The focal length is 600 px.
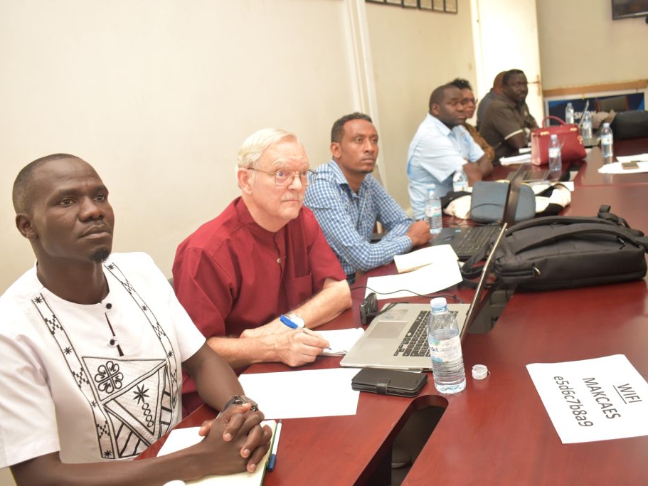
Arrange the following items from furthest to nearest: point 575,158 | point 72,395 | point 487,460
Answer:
1. point 575,158
2. point 72,395
3. point 487,460

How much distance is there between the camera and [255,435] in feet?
3.82

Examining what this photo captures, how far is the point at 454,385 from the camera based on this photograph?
133 centimetres

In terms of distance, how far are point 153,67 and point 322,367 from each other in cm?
173

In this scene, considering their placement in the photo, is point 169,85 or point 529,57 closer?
point 169,85

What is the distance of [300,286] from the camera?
6.90 ft

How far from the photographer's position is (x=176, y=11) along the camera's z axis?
280 centimetres

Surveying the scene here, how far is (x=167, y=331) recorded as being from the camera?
152 centimetres

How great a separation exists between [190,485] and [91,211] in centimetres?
62

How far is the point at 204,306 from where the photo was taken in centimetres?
176

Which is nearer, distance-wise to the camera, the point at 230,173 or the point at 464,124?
the point at 230,173

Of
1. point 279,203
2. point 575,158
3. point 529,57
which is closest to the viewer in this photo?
point 279,203

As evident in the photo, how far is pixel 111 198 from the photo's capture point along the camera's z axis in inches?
97.0

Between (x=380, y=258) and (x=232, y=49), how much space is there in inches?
59.5

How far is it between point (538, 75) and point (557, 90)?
540 mm

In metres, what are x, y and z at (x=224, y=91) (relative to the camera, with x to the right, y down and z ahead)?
(-0.52, -0.79, 3.13)

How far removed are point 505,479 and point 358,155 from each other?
6.78 feet

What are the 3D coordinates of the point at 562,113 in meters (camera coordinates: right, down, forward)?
(3.25, -1.77, 8.08)

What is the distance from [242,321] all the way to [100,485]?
0.86 m

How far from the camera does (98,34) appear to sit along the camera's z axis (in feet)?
7.88

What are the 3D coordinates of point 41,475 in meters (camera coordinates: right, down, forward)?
(-0.54, 0.45, 1.16)

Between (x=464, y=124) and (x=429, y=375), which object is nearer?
(x=429, y=375)

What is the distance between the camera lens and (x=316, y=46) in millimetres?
4053
